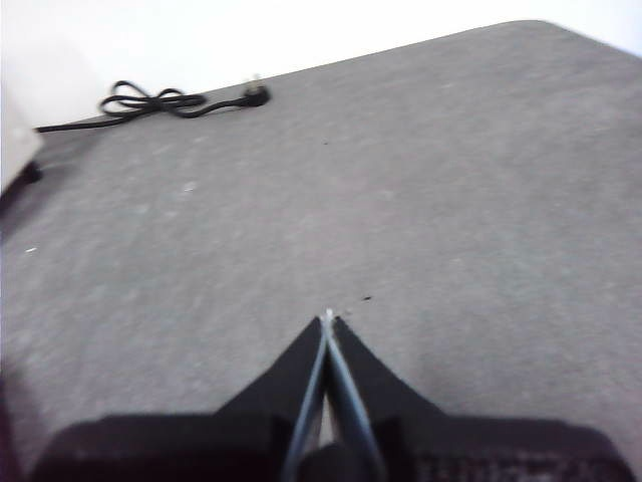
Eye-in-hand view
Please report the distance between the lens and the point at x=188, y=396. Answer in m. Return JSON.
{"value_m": 0.259}
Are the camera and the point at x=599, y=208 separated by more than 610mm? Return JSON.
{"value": false}
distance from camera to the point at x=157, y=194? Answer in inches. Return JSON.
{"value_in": 18.2}
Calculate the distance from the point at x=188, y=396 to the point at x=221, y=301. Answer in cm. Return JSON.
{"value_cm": 7.4}
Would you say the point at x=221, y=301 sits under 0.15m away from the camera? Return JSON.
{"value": false}
